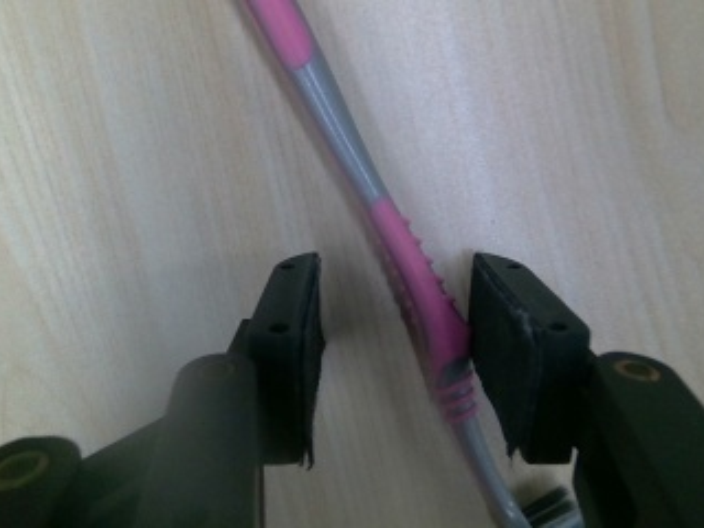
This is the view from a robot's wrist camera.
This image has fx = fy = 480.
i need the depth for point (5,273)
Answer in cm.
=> 11.2 cm
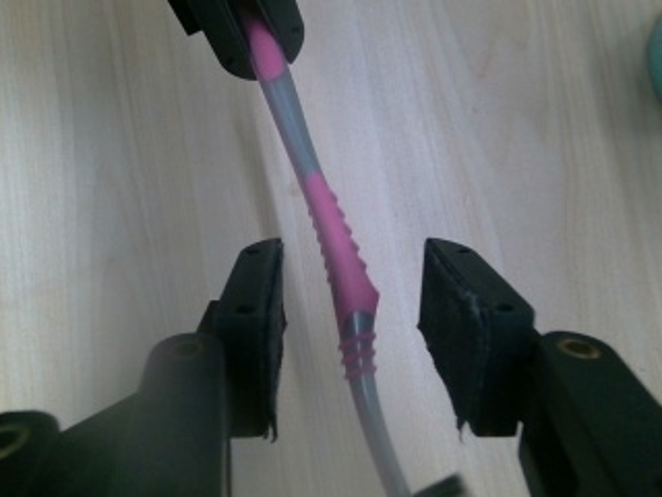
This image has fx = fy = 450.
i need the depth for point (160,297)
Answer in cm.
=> 18.5 cm
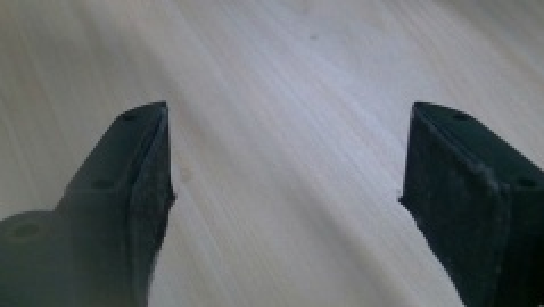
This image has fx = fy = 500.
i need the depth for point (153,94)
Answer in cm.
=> 23.4 cm
